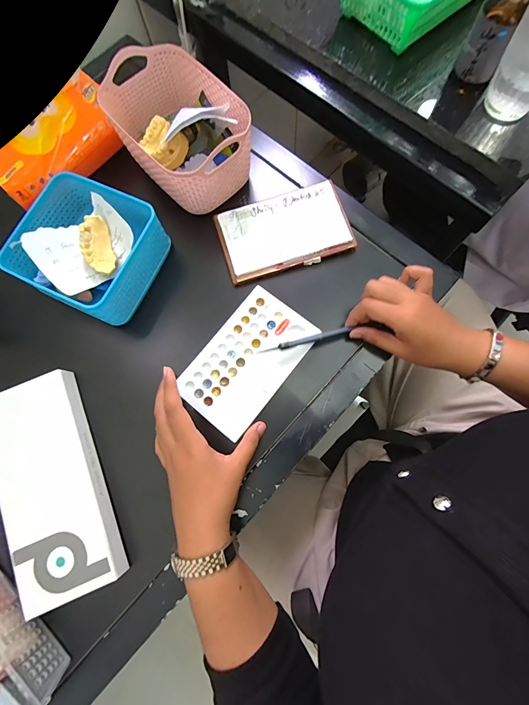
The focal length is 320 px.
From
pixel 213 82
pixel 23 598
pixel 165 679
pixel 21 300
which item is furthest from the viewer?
pixel 165 679

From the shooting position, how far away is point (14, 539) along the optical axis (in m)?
0.308

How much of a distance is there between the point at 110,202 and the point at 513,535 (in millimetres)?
427

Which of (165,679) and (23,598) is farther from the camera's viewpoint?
(165,679)

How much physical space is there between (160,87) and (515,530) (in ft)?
1.772

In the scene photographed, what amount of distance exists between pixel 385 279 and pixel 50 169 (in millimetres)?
402

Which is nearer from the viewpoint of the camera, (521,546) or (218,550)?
(521,546)

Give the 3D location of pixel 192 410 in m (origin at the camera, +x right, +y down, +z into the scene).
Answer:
(-0.078, 0.062, 0.345)

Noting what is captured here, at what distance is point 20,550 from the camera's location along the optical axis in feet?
1.000

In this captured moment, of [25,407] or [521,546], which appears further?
[25,407]

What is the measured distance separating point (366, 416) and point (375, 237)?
12.66 inches

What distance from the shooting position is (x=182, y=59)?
0.365 metres

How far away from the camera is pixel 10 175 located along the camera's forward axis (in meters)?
0.358

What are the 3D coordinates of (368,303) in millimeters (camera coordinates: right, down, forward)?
(104, -49, 321)

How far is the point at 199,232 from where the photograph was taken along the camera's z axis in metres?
0.422

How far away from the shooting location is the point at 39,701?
25.1 cm

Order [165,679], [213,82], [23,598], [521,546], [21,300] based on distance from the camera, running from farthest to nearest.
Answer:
[165,679], [21,300], [213,82], [23,598], [521,546]

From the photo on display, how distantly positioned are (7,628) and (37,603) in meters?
0.025

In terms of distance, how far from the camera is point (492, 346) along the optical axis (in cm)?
30.6

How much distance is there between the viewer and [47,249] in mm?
342

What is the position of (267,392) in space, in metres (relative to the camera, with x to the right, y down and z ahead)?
(0.004, 0.044, 0.349)

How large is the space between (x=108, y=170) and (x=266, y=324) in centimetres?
27.5

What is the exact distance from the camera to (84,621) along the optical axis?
321mm
